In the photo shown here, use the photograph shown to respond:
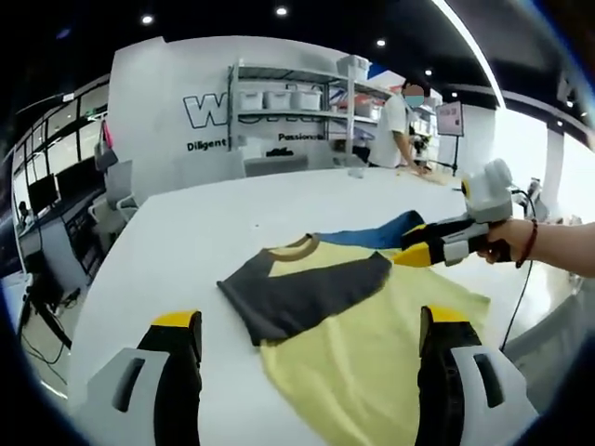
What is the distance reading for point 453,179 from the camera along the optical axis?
1329 mm

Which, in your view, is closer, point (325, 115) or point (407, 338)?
point (407, 338)

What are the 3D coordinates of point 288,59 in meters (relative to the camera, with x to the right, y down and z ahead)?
(-0.197, -2.428, 2.167)

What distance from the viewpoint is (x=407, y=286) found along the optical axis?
0.313 metres

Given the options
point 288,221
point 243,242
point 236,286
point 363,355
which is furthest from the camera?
point 288,221

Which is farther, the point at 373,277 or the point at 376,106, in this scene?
the point at 376,106

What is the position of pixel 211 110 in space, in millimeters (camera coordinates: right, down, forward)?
(-1186, -1480, 2081)

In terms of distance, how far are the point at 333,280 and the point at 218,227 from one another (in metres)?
0.358

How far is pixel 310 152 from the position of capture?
2.191 m

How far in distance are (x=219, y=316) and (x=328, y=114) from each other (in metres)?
2.477

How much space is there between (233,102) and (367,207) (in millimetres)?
1812

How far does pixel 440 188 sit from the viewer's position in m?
1.005

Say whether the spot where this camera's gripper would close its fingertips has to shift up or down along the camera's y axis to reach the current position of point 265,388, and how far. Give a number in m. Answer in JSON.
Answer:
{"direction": "down", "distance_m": 0.140}

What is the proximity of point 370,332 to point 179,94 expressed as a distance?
2890mm

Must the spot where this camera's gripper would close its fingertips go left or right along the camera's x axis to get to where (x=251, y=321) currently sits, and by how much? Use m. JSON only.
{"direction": "left", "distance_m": 0.067}

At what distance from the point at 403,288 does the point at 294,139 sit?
287.4 centimetres

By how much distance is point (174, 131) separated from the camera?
1.931 meters

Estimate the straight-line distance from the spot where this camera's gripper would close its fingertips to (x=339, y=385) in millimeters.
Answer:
151

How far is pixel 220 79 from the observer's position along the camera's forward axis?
6.394 ft

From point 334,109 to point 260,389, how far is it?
2.901 metres

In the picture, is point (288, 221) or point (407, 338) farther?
point (288, 221)

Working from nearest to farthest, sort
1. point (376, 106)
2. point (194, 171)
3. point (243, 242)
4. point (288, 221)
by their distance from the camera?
point (243, 242) → point (288, 221) → point (194, 171) → point (376, 106)

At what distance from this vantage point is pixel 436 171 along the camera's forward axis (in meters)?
1.533

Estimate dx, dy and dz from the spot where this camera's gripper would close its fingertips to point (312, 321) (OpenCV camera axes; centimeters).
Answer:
(1.8, 9.0, 13.0)

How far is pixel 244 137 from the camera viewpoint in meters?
2.132

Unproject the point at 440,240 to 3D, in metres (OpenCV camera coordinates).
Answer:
(0.175, 0.022, 0.205)

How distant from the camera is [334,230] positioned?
1.667 feet
